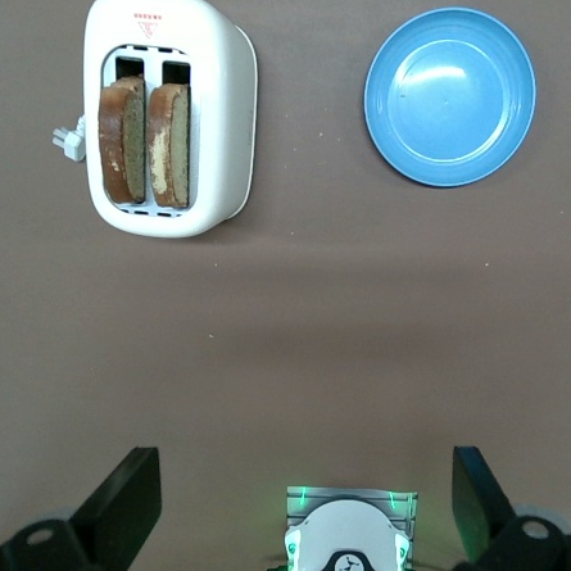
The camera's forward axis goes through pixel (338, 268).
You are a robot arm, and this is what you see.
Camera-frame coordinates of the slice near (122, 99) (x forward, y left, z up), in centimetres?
(40.2, 17.6, 13.7)
